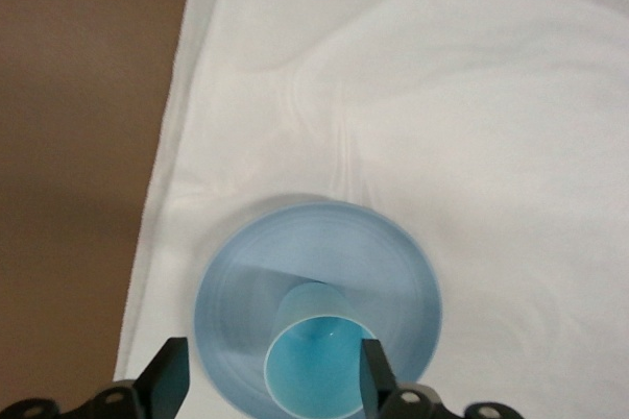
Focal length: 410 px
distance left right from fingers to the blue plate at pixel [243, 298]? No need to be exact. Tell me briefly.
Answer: Around 3 centimetres to the left.
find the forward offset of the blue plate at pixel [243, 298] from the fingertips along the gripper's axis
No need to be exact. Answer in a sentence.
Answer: That'd be 16 centimetres.
